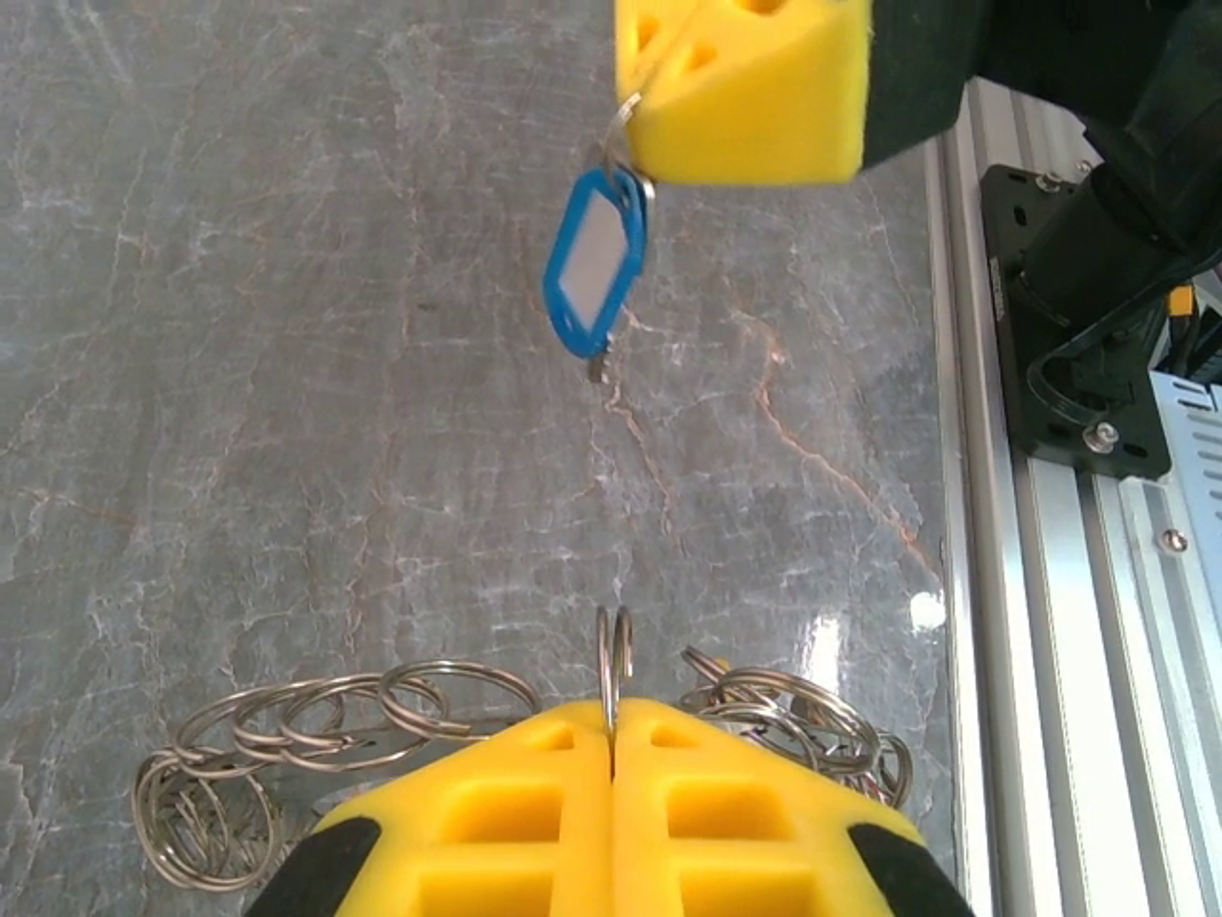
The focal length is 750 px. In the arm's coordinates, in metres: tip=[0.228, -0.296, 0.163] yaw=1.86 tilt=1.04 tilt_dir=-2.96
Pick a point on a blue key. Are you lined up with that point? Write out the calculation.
Blue key: pixel (596, 256)
Spot straight below the gripper: (527, 856)
Error right in the image ≈ -0.003 m
Error up in the image ≈ 0.082 m
Image right, in the arm's axes = (cos(yaw), sin(yaw)) = (cos(1.86), sin(1.86)) = (-0.285, 0.958)
Image up, in the arm's axes = (-sin(yaw), cos(yaw)) = (-0.958, -0.285)
Move = error right × image right + error up × image up = -0.003 × (-0.285, 0.958) + 0.082 × (-0.958, -0.285) = (-0.078, -0.026) m
Goal = tip + move = (0.228, -0.296) + (-0.078, -0.026) = (0.150, -0.322) m
Distance to move = √((-0.078)² + (-0.026)²) = 0.082 m
Lined up (within 0.02 m)? 0.082 ≥ 0.02, so no
